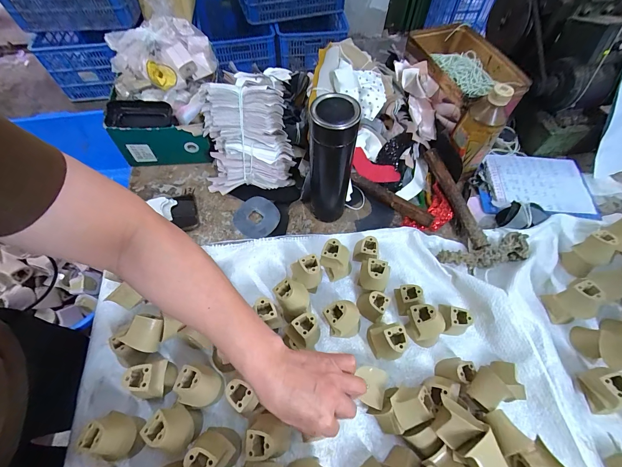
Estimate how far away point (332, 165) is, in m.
0.42
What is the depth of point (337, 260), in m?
0.44
